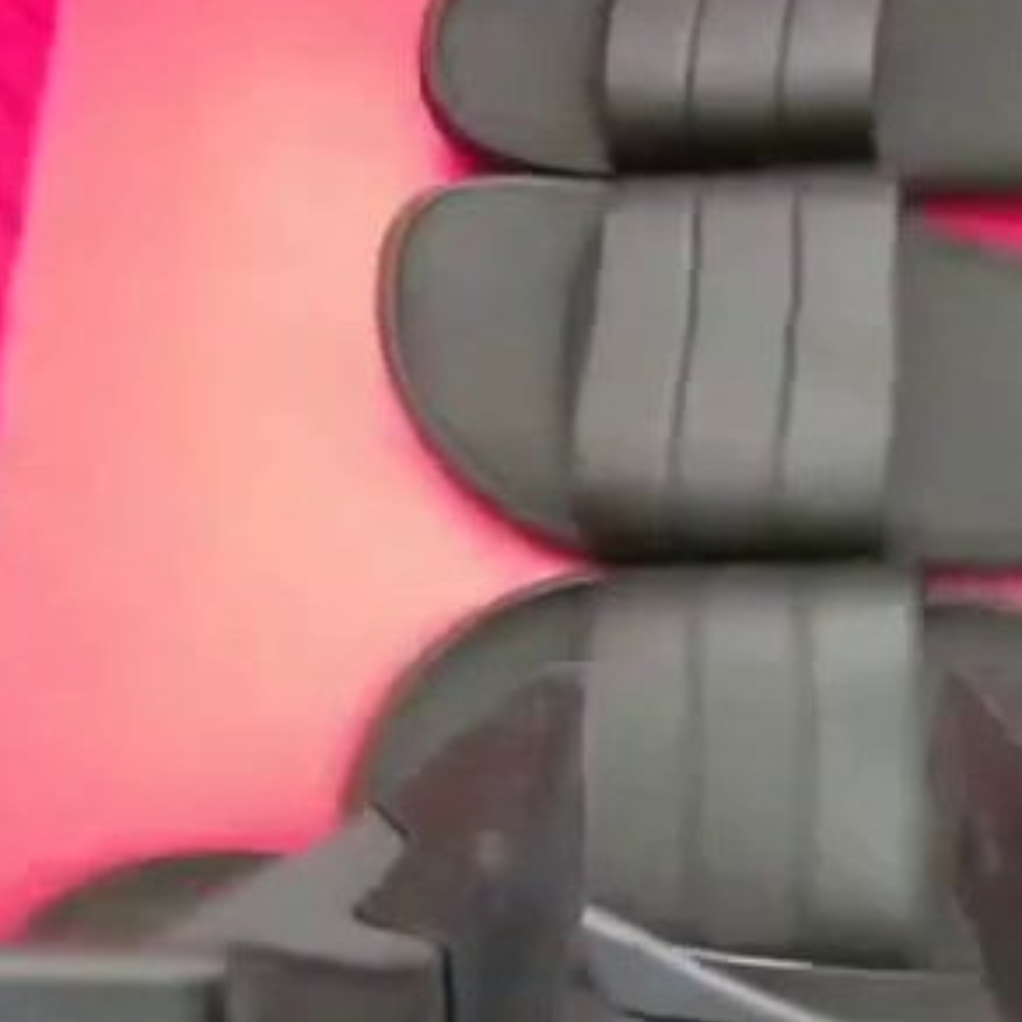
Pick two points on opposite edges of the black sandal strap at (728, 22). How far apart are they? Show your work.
Actual size ≈ 6.9 cm
Edge pixels: (610, 22), (880, 22)
Size in the image = 880 - 610 = 270 px
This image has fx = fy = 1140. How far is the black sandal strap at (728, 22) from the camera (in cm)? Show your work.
Distance = focal length × actual size / size in the image = 1140 × 6.9 / 270 = 29.1 cm
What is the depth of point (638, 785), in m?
0.248
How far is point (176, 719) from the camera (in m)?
0.297
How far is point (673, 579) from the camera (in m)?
0.266
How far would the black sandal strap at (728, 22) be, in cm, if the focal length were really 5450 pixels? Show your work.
Distance = focal length × actual size / size in the image = 5450 × 6.9 / 270 = 139.3 cm
